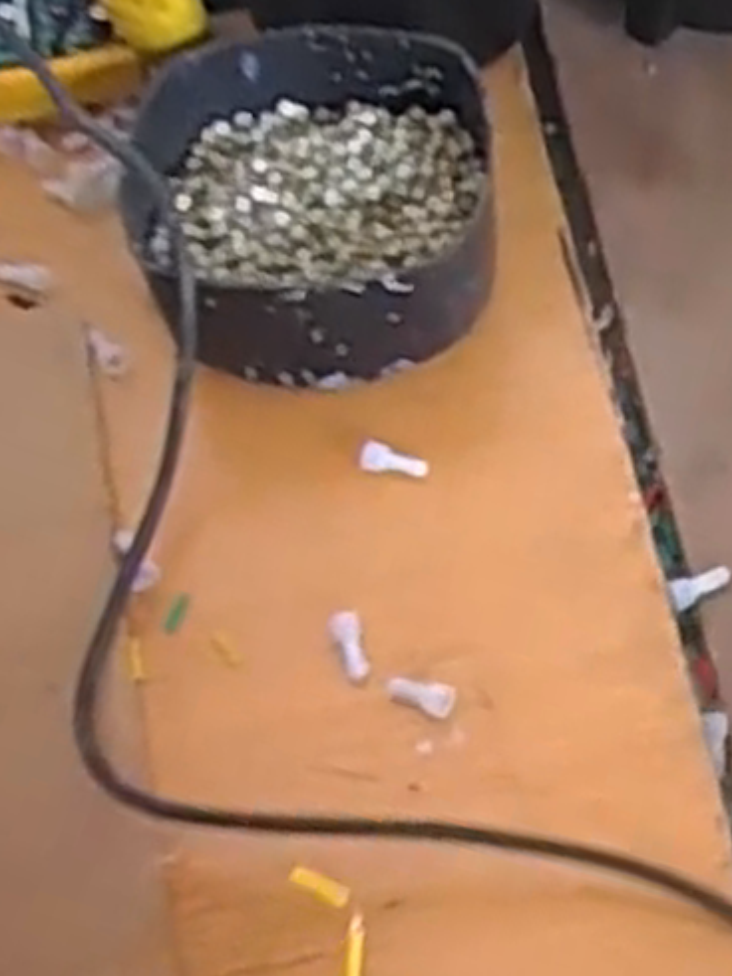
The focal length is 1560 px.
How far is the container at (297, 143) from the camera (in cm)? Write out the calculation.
Edge pixels: (132, 146), (493, 146)
Actual size ≈ 12.1 cm
Size in pixels = 493 - 132 = 361 px
Distance from the camera = focal length * actual size / size in pixels = 1560 * 12.1 / 361 = 52.3 cm
